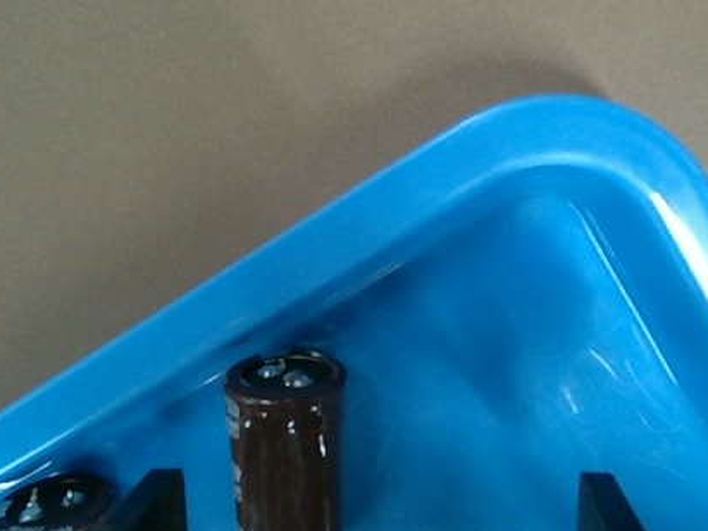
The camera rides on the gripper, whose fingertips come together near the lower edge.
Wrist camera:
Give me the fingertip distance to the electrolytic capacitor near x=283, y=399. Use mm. 39 mm
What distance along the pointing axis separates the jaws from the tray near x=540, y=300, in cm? 1.1 cm
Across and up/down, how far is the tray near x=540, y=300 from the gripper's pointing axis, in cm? right 4.0 cm, up 5.0 cm
